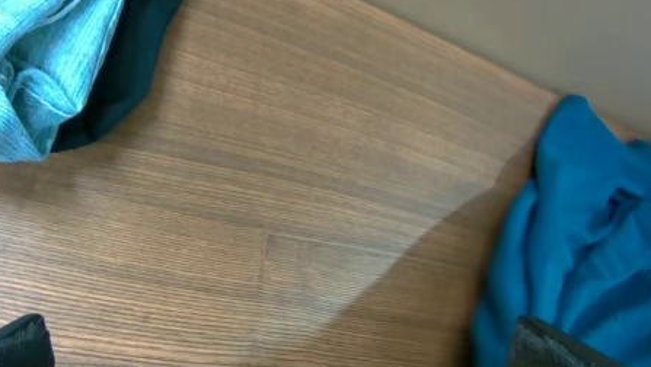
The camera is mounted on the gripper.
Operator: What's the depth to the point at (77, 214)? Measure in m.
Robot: Around 0.288 m.
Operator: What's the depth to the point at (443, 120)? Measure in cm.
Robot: Around 50.8 cm.
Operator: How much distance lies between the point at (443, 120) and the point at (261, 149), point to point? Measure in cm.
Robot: Around 22.2 cm.
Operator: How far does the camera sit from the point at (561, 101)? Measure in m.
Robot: Around 0.640 m.
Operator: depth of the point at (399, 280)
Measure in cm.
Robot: Around 40.6 cm.
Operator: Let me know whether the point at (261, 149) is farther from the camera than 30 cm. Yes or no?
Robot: Yes.
